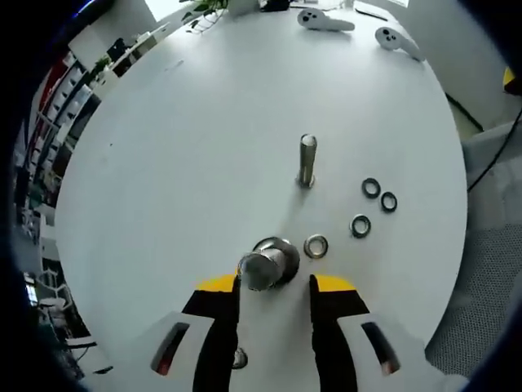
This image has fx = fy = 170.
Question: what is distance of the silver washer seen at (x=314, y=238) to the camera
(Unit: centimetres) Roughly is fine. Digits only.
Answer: 14

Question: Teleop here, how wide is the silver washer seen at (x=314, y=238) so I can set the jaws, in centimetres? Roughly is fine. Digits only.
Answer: 2

